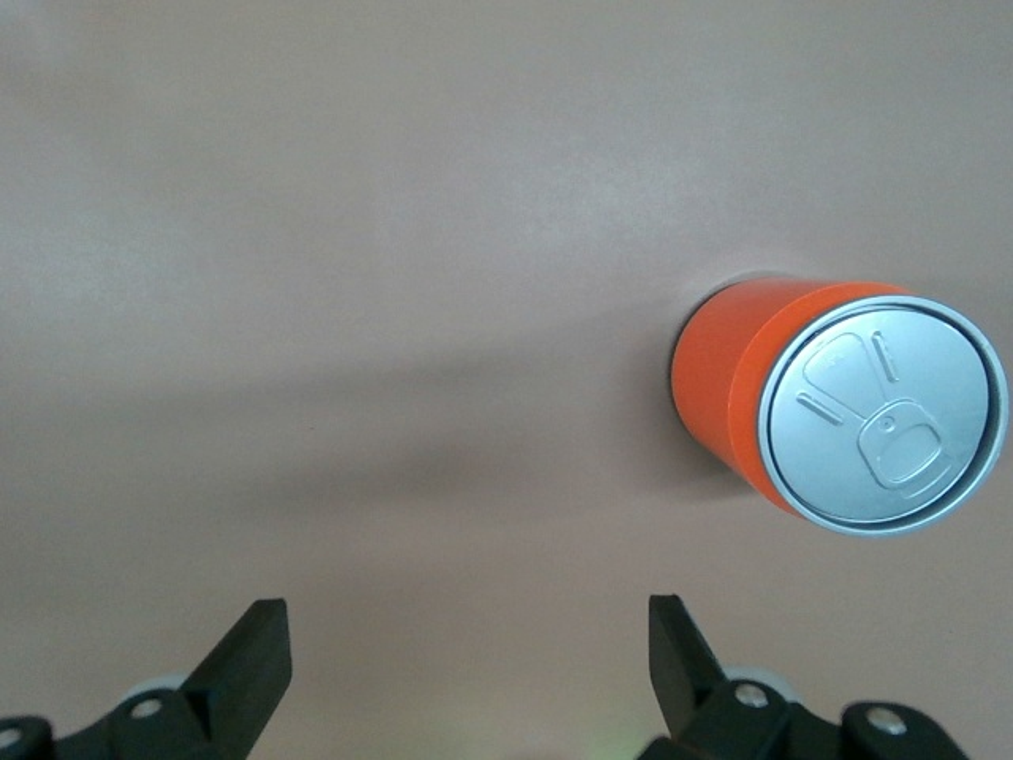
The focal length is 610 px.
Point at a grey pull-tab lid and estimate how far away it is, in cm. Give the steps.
Pixel: (884, 404)
Endpoints: (883, 296), (883, 532)
Apparent span = 532 - 296 = 236 px
Actual span ≈ 16.3 cm
Depth = focal length × actual span / apparent span = 610 × 16.3 / 236 = 42.1 cm
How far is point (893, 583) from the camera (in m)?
0.644
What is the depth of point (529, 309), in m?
0.596
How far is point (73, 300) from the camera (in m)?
0.598
